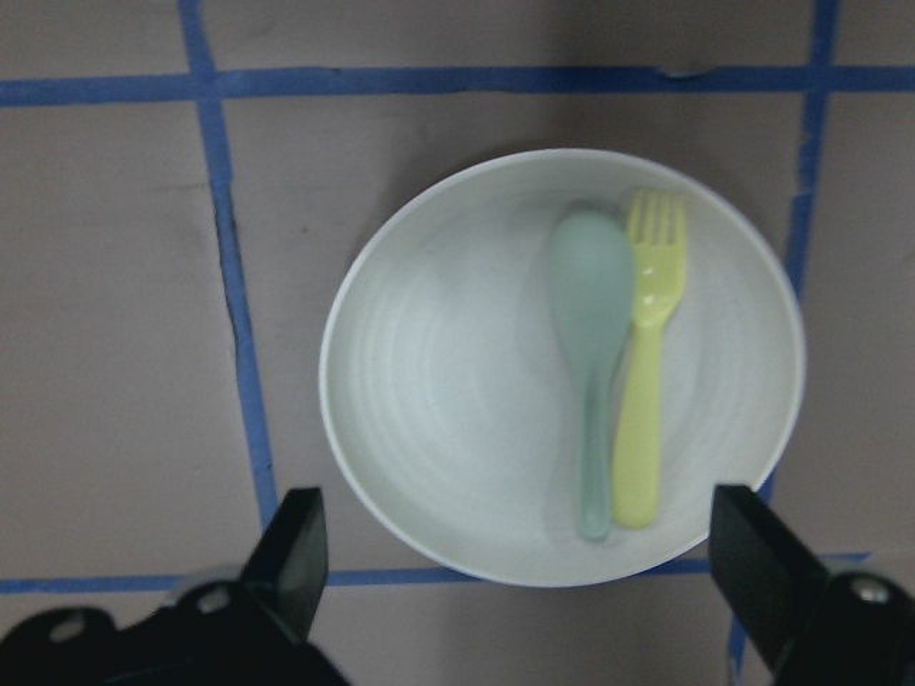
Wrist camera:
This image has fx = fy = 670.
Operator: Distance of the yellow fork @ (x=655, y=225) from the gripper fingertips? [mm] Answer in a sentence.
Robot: The separation between the fingertips and the yellow fork @ (x=655, y=225) measures 147 millimeters.
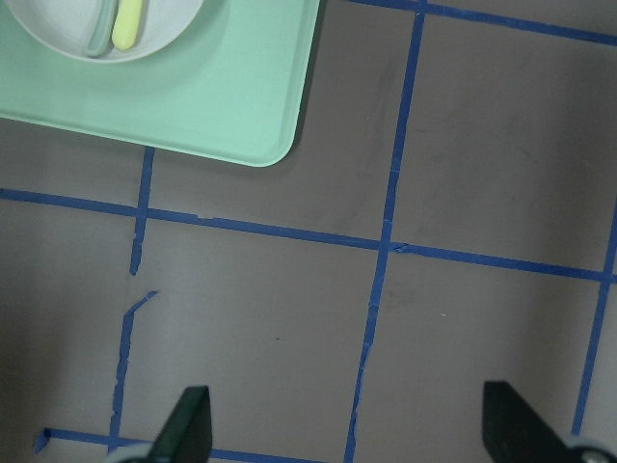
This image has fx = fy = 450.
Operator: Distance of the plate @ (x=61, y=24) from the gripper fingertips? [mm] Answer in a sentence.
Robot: The separation between the fingertips and the plate @ (x=61, y=24) measures 447 millimeters.
